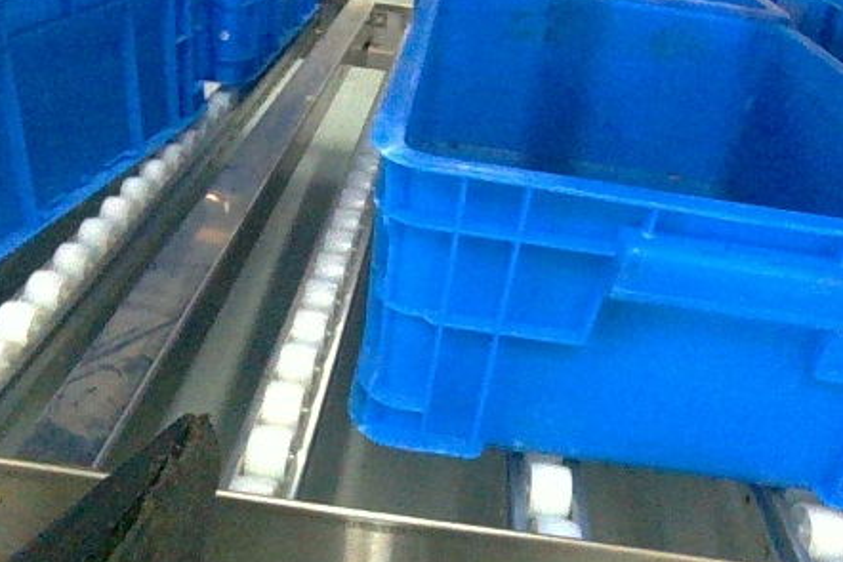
Q1. how much left or right till im lined up with the blue crate seen at (668, 252)
(Unit: mm)
A1. 85 mm to the right

Q2. What's the z-distance of the blue crate seen at (668, 252) from the camera? (Unit: mm)
A2. Approx. 312 mm

